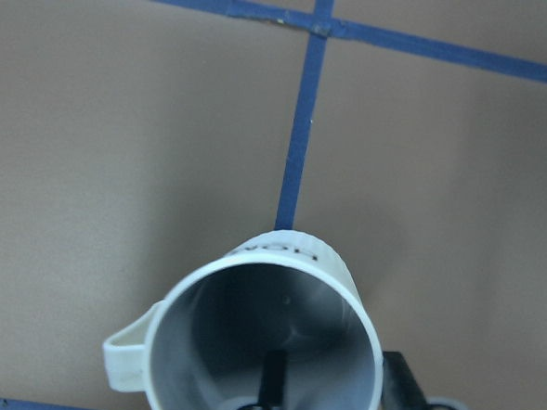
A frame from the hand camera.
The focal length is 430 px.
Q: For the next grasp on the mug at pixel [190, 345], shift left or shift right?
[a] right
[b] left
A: [b] left
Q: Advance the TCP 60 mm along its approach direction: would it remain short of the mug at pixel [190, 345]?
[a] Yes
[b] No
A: [b] No
